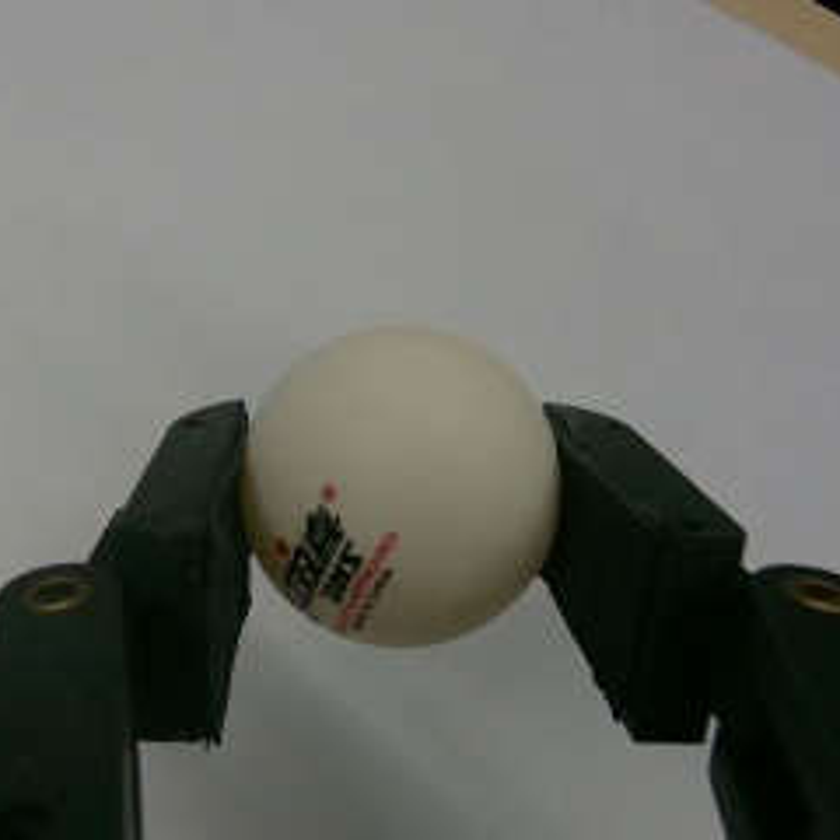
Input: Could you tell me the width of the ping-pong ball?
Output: Around 34 mm, I'd say.
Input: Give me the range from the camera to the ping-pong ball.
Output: Depth: 73 mm.
